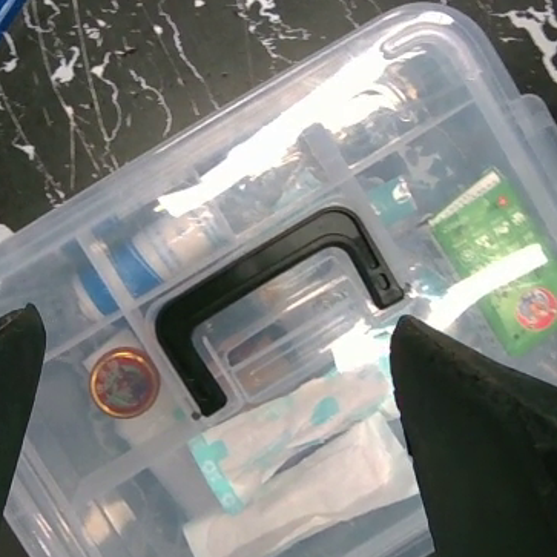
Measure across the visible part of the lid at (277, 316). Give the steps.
Real size ≈ 17.3 cm
Opposite edges: (172, 138), (419, 555)
Size in the image = √((419 − 172)² + (555 − 138)²) = 485 px
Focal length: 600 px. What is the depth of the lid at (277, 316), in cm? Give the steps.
Depth = focal length × real size ÷ size in the image = 600 × 17.3 ÷ 485 = 21.4 cm
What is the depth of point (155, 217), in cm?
19.9
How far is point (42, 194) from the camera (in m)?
0.327
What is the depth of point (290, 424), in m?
0.219
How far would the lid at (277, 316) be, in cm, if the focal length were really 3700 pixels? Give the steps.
Depth = focal length × real size ÷ size in the image = 3700 × 17.3 ÷ 485 = 132.0 cm
